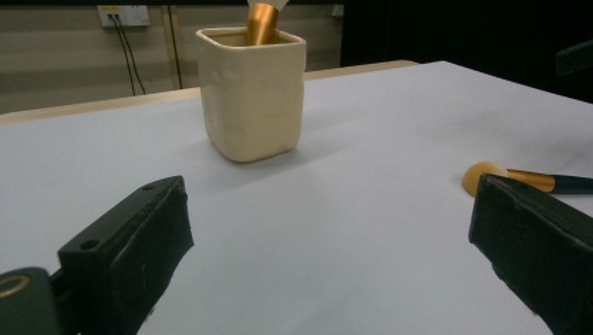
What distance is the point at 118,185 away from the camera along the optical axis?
26.3 centimetres

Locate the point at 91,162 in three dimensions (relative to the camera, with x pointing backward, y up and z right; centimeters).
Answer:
(-28.8, 0.5, -19.2)

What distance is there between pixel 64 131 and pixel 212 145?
16.5 cm

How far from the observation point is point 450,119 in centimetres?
41.6

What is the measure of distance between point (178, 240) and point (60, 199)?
0.736ft

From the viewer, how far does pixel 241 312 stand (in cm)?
17.3

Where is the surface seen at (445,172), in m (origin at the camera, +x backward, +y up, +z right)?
(-0.306, -0.005, 0.149)

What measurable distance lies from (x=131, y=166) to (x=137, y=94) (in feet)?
4.188

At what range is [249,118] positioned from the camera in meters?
0.268

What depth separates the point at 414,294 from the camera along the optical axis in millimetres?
189

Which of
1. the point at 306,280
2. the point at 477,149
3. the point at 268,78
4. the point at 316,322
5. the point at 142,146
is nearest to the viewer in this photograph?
the point at 316,322

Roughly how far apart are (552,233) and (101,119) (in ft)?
1.362

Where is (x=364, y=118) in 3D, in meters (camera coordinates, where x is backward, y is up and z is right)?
(-0.405, 0.064, 0.089)

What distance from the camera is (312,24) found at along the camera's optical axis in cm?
175.4

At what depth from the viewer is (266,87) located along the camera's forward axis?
0.261 metres

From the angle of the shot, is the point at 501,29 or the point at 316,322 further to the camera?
the point at 501,29

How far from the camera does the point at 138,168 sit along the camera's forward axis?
28.5cm

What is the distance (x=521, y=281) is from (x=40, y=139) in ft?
1.331

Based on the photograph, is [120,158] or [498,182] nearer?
[498,182]

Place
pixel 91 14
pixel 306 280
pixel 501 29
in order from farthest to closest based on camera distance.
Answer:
pixel 91 14 → pixel 501 29 → pixel 306 280

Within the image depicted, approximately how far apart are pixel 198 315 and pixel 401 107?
15.15 inches

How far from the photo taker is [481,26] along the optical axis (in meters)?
1.057

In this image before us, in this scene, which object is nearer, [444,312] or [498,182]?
[498,182]
